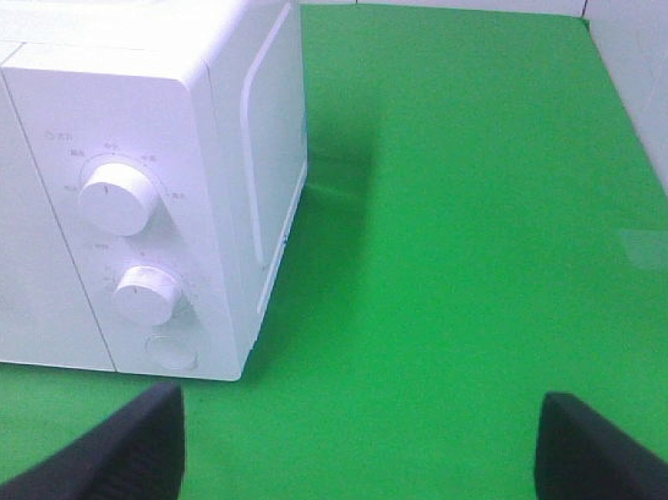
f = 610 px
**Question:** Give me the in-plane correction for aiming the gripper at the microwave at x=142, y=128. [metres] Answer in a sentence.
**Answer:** Slide 0.107m left and 0.029m up.

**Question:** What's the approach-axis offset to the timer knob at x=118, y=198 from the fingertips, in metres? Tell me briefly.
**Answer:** 0.210m or so.

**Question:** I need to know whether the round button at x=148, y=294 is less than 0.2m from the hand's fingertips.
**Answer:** no

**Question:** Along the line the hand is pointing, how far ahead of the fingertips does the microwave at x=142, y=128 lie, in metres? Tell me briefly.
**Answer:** 0.211m ahead.

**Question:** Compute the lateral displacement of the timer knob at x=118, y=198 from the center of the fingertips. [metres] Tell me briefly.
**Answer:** 0.124m left to line up with the timer knob at x=118, y=198.

